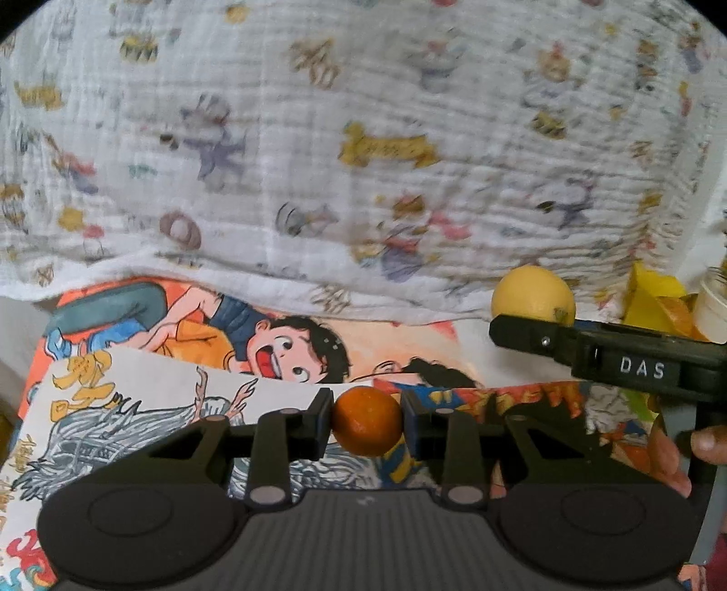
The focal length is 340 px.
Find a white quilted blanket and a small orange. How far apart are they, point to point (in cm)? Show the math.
White quilted blanket: pixel (354, 158), depth ≈ 21.6 cm
Small orange: pixel (367, 417), depth ≈ 13.2 cm
Offset across the image ≈ 15.0 cm
Depth offset = 21.6 - 13.2 = 8.4 cm
Total distance = √(offset across the image² + depth offset²) = √(15.0² + 8.4²) = 17.2 cm
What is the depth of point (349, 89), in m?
0.18
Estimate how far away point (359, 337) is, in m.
0.28
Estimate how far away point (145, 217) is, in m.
0.22
